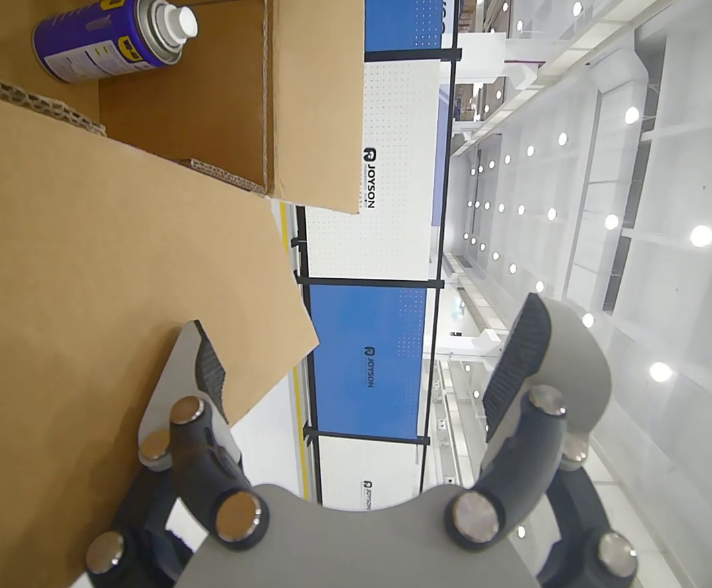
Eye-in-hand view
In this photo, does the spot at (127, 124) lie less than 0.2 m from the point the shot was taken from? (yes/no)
No.

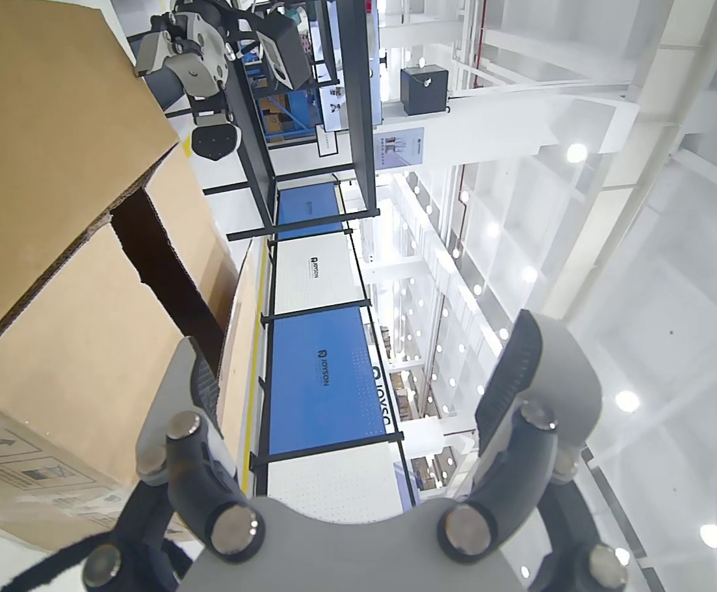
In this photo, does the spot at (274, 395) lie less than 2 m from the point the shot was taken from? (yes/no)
No.

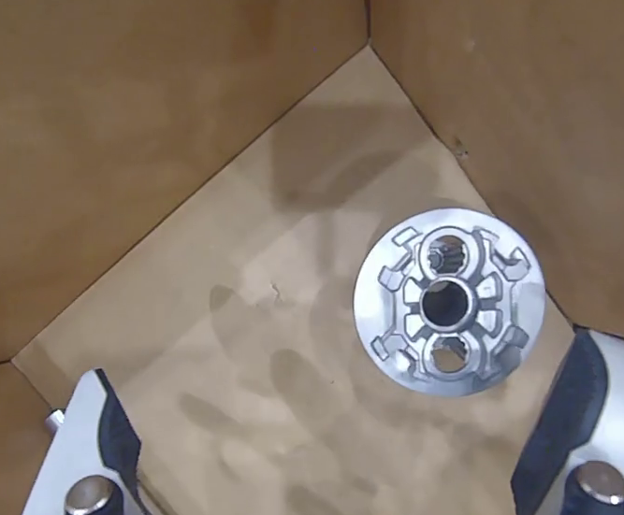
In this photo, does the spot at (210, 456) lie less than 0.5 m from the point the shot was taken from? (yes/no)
Yes.

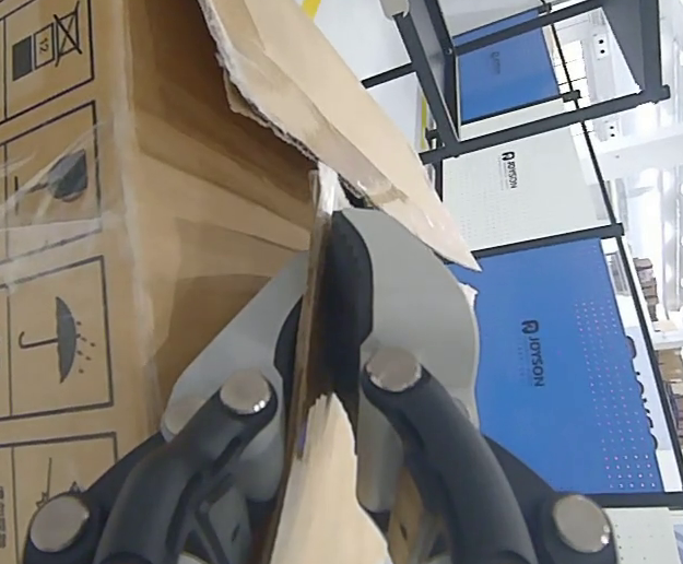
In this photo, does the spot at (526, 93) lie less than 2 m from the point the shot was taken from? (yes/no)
No.

